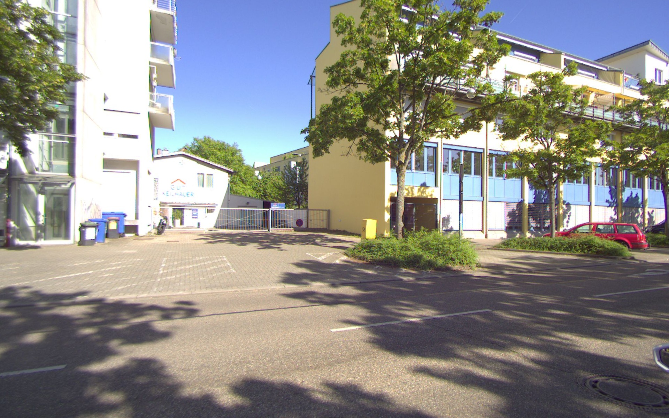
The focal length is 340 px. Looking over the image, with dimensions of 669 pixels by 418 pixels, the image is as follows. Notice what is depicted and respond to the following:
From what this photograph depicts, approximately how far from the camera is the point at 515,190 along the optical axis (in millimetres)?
25383

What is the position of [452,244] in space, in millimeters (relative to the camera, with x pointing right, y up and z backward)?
(3843, -1068, -11449)

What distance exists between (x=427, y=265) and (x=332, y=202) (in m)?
17.2

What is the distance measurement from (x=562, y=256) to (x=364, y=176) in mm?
11897

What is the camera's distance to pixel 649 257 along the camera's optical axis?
1445 cm

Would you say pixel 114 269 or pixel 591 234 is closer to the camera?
pixel 114 269

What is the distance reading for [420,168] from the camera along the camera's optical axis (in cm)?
2183

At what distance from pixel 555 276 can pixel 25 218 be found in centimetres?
2007

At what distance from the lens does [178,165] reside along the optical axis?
117 feet

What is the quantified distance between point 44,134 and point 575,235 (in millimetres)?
25407

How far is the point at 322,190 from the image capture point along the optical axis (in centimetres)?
2956

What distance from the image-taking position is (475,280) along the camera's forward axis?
8.99 meters

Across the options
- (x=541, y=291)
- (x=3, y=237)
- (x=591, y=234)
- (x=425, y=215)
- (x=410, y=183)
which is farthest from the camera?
(x=425, y=215)

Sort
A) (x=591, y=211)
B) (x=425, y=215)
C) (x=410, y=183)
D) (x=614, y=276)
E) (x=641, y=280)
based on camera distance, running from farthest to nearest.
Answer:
(x=591, y=211)
(x=425, y=215)
(x=410, y=183)
(x=614, y=276)
(x=641, y=280)

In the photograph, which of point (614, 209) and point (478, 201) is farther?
point (614, 209)

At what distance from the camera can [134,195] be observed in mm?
20026

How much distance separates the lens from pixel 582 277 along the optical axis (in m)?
9.48

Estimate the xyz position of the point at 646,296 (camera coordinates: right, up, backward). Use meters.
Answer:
(6.21, -1.64, -6.88)

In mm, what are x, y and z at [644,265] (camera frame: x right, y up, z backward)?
(10984, -1846, -12260)

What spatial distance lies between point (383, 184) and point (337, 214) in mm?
6792

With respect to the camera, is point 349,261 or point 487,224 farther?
point 487,224

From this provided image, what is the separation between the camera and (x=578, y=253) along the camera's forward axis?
15.3m

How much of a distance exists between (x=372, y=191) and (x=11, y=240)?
17251mm
